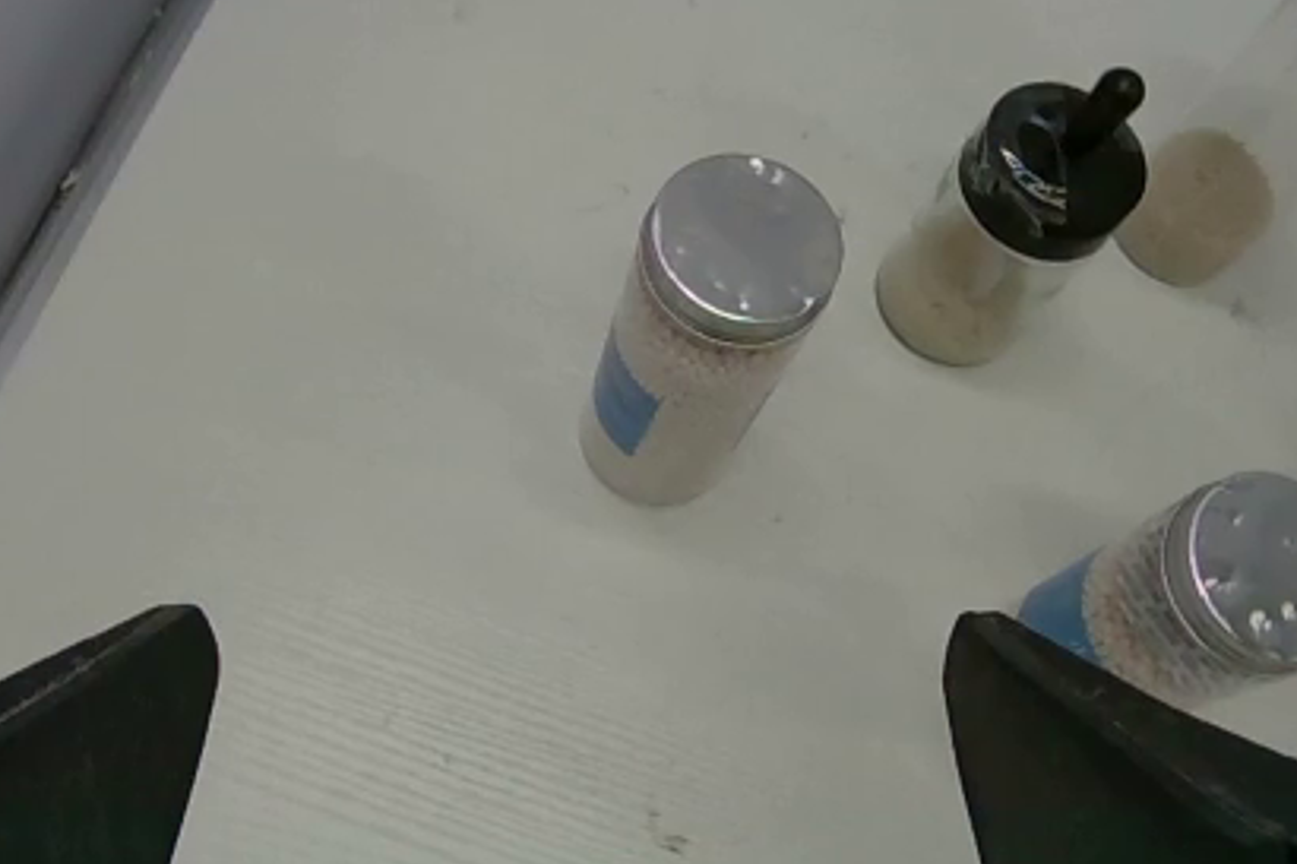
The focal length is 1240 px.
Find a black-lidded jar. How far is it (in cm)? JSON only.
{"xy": [1036, 191], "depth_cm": 41.8}
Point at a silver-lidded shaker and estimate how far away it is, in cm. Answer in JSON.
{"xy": [1241, 587], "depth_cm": 33.3}
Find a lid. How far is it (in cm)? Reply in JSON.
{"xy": [741, 245], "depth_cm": 34.4}
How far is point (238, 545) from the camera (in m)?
0.44
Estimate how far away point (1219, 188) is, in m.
0.50
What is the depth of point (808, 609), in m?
0.47
